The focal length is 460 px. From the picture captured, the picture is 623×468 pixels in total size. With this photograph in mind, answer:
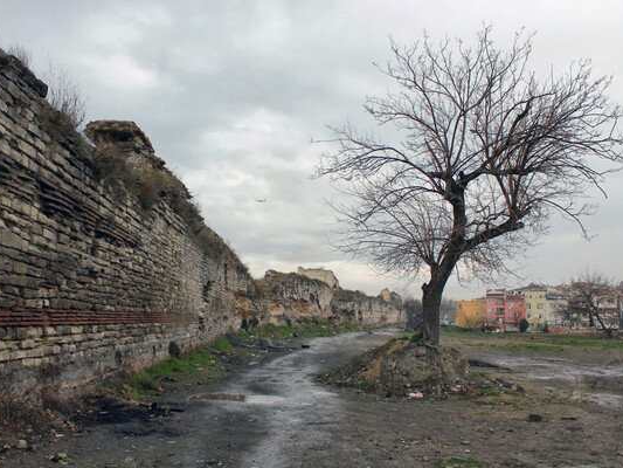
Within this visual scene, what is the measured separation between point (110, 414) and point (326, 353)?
12.8 meters

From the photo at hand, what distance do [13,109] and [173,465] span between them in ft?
14.3

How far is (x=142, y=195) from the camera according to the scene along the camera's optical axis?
9978mm

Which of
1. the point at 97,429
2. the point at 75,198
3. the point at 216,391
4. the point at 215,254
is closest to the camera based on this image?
the point at 97,429

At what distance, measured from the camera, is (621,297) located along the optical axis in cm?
7648

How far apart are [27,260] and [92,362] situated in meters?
2.50

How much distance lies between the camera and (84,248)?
734cm

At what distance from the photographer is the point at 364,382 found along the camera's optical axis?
33.6ft

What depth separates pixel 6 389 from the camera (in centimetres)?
519

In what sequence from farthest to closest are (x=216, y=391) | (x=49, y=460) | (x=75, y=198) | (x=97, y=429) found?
1. (x=216, y=391)
2. (x=75, y=198)
3. (x=97, y=429)
4. (x=49, y=460)

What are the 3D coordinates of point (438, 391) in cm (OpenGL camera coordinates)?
(256, -315, -928)

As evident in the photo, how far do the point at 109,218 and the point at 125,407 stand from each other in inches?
127

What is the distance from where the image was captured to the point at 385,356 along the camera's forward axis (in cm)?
1052

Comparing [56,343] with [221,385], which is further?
[221,385]

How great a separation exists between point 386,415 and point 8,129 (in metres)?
6.45

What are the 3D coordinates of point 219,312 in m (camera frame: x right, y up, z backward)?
(-3.80, -3.25, -19.13)

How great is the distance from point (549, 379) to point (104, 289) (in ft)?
35.2

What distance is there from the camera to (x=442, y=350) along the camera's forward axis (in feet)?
35.3

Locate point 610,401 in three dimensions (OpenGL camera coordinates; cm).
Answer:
(558, -313, -861)

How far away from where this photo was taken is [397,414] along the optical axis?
7394mm

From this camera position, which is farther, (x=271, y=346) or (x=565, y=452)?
(x=271, y=346)

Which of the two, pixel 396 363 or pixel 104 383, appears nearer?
pixel 104 383

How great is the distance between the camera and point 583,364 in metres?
16.1
